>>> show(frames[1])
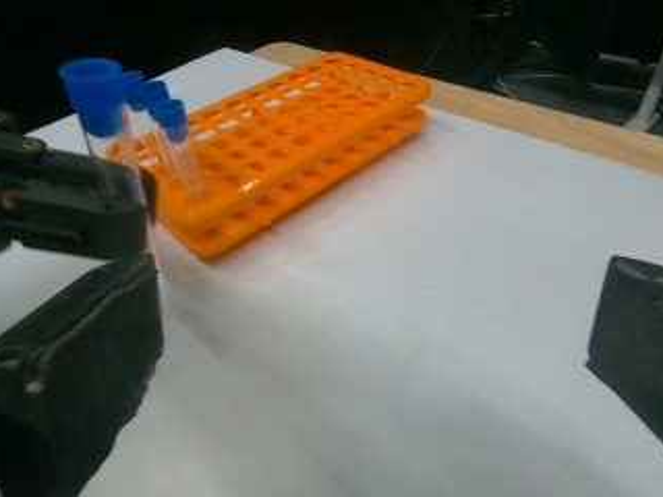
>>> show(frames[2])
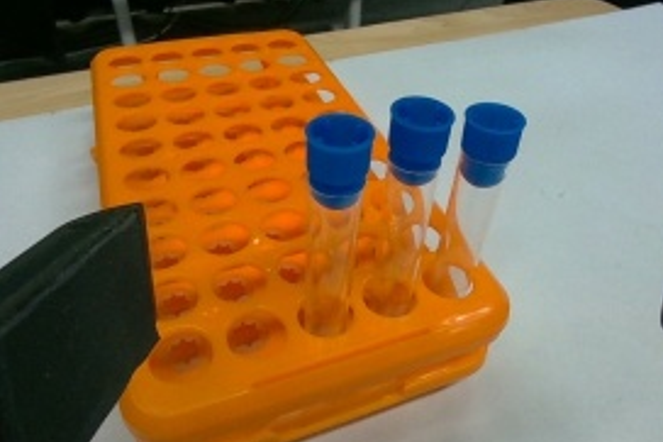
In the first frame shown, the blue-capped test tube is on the left.
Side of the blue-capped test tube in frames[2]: right.
